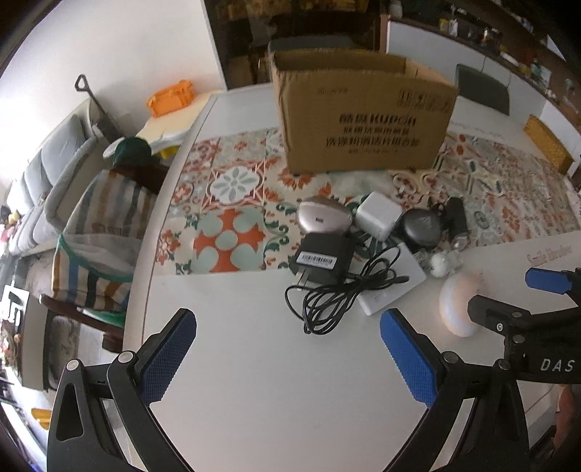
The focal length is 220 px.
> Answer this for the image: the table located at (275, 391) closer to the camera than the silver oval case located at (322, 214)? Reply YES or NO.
YES
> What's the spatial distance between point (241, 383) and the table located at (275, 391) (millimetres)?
Around 35 mm.
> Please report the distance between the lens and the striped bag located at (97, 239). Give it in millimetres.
The depth is 263 mm.
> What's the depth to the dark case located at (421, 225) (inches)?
Looks like 9 in.
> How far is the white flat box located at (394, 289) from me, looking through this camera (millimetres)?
Around 198 mm.
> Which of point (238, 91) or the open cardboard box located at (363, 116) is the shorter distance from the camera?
The open cardboard box located at (363, 116) is in front.
